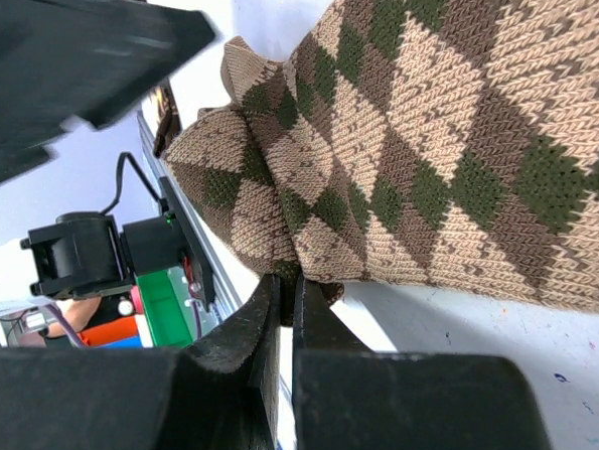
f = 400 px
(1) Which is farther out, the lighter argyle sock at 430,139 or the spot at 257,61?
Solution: the spot at 257,61
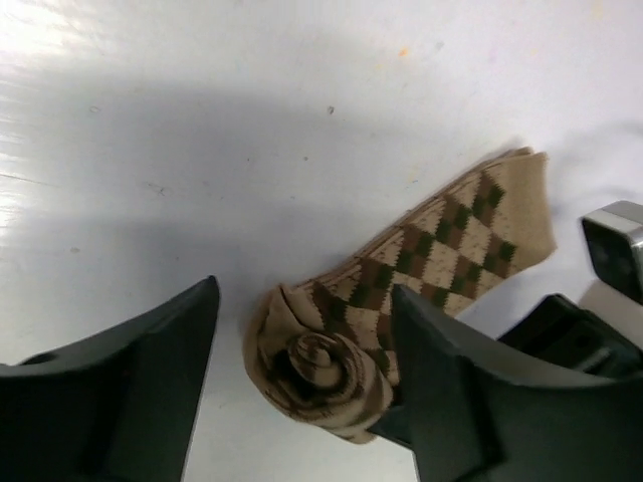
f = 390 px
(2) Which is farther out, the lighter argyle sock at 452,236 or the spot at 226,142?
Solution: the lighter argyle sock at 452,236
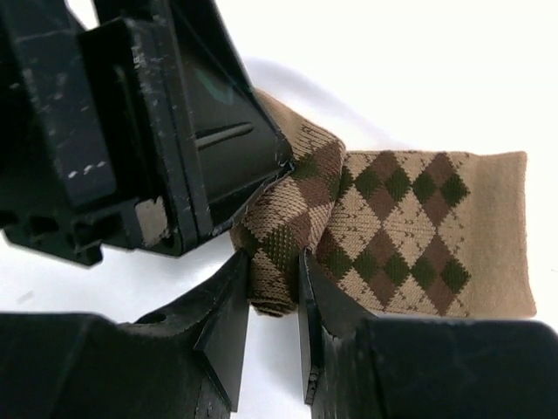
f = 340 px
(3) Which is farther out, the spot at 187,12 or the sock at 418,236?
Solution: the sock at 418,236
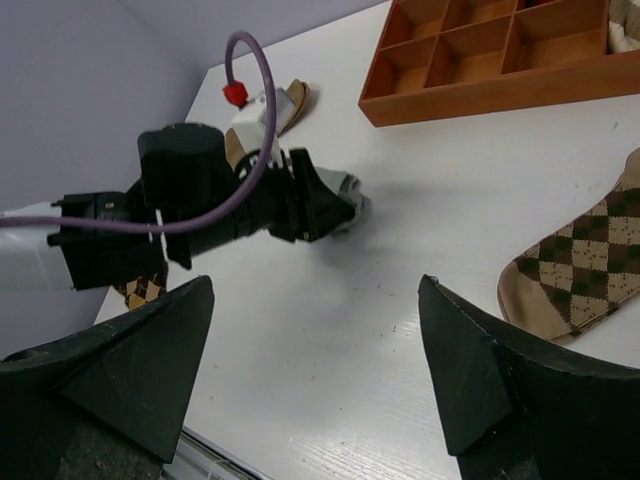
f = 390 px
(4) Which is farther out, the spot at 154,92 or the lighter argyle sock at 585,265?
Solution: the spot at 154,92
